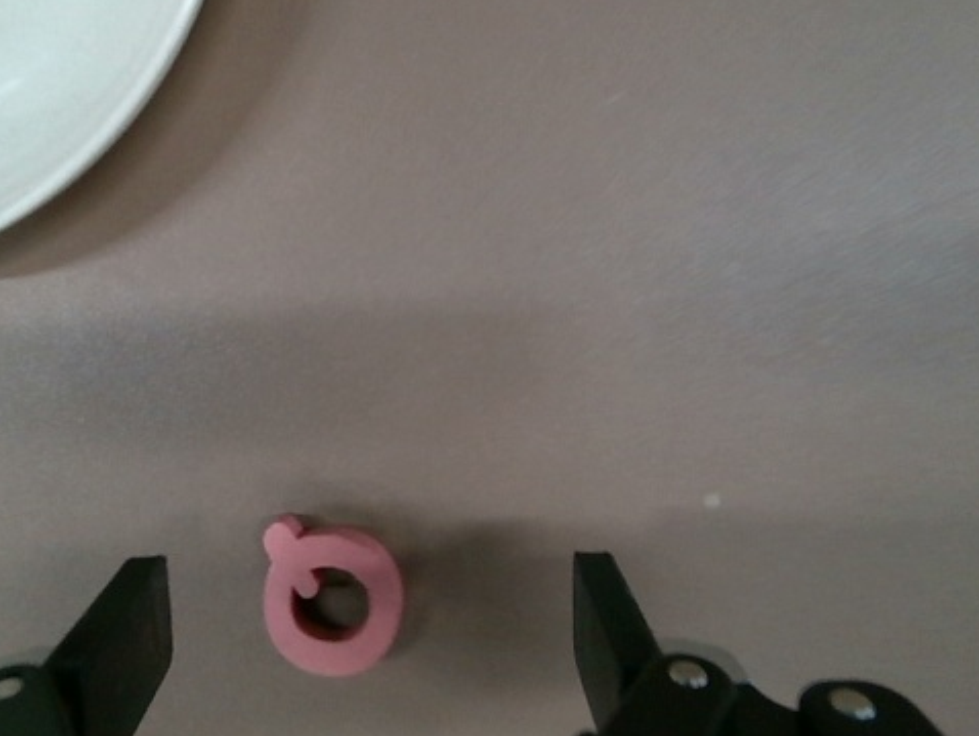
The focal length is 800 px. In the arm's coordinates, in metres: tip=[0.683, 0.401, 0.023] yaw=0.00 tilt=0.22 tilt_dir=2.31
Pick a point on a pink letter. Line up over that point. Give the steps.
Pink letter: pixel (332, 595)
Where the gripper would land: (386, 553)
Error right in the image ≈ -0.015 m
Error up in the image ≈ -0.013 m
Image right, in the arm's axes = (cos(yaw), sin(yaw)) = (cos(0.00), sin(0.00)) = (1.000, 0.000)
Image up, in the arm's axes = (-sin(yaw), cos(yaw)) = (0.000, 1.000)
Move = error right × image right + error up × image up = -0.015 × (1.000, 0.000) + (-0.013) × (0.000, 1.000) = (-0.015, -0.013) m
Target = tip + move = (0.683, 0.401) + (-0.015, -0.013) = (0.668, 0.388) m
Length of the move = √((-0.015)² + (-0.013)²) = 0.01985 m
Lined up already (within 0.02 m)? 0.01985 < 0.02, so yes
